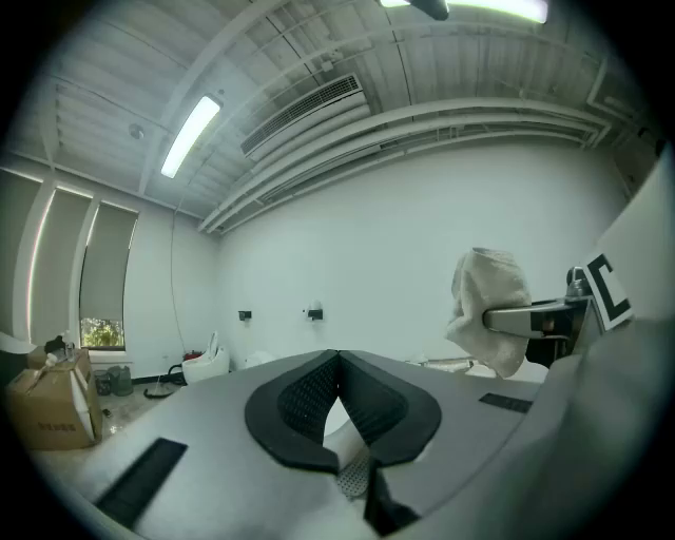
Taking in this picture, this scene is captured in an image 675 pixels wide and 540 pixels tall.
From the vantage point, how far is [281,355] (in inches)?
66.36

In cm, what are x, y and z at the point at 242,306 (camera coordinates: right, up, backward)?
(-142.6, -55.6, -213.2)

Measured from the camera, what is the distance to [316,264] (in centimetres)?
167.1

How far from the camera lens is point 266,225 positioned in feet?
7.12

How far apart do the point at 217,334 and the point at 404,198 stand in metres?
2.88

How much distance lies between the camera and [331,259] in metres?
1.60

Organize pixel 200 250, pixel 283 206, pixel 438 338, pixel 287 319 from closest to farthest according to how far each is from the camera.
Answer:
pixel 438 338 → pixel 287 319 → pixel 283 206 → pixel 200 250

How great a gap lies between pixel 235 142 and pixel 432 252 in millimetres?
2371

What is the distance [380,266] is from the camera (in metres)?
1.39

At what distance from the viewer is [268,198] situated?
2.08m

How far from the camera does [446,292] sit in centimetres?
111.6

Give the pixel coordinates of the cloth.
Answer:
(487, 278)

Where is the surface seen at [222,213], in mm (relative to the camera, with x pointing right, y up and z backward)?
(-1924, 924, -2226)

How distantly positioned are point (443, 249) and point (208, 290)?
347.5cm

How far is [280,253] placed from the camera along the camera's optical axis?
193.4cm

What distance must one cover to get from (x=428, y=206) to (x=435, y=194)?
14.2 cm

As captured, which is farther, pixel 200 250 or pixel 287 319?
pixel 200 250

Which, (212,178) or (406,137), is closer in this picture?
(406,137)
